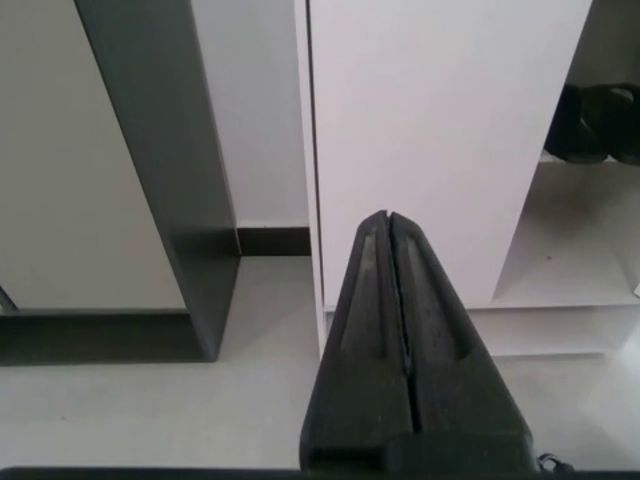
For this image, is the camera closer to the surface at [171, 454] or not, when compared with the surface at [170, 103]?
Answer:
No.
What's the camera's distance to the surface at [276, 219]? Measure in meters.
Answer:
It's about 0.867 m away.
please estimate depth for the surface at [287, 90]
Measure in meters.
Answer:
It's 0.700 m away.
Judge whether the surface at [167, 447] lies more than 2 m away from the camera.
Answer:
No.
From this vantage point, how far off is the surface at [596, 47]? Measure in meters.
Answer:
Depth: 0.632 m.
